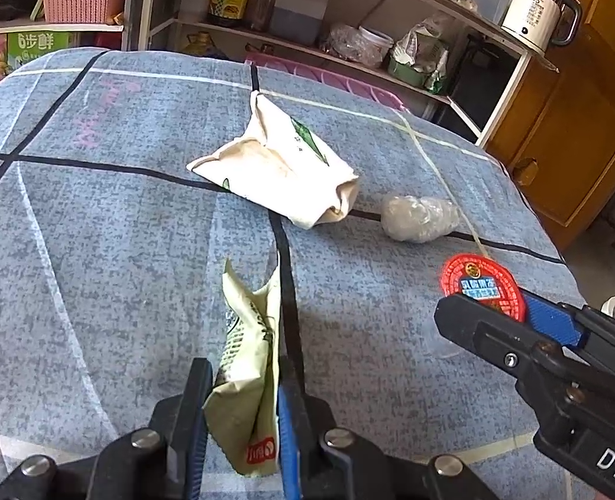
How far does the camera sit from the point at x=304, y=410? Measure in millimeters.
89
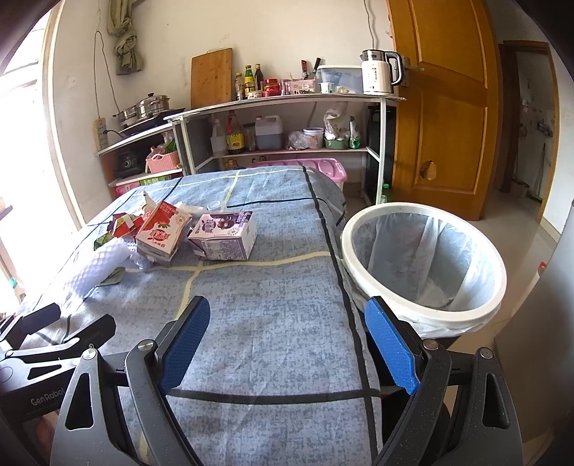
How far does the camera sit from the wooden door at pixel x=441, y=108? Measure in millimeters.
813
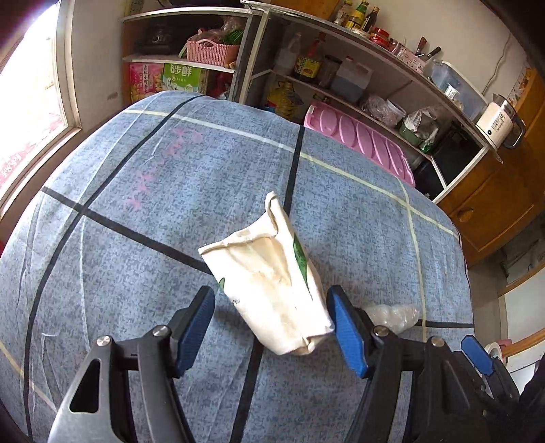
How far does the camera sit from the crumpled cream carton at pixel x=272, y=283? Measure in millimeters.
119
